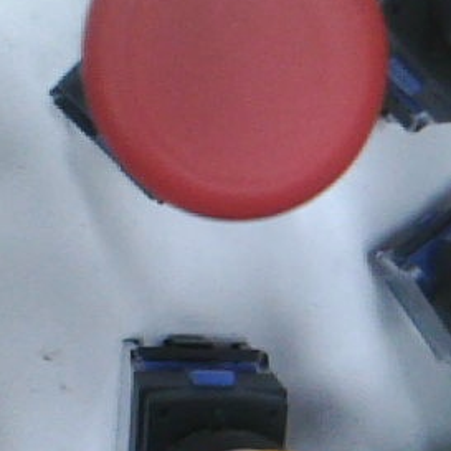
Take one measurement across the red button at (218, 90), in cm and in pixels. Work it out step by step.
Physical span ≈ 3.7 cm
Edges: (86, 90), (384, 90)
Apparent span = 384 - 86 = 298 px
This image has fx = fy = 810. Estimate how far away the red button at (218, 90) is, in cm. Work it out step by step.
Distance from the camera = focal length * physical span / apparent span = 810 * 3.7 / 298 = 10.1 cm
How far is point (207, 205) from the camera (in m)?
0.101
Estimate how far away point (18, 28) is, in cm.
16.1
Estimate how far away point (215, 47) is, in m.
0.096
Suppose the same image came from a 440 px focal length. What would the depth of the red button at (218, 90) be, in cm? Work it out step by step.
Distance from the camera = focal length * physical span / apparent span = 440 * 3.7 / 298 = 5.5 cm
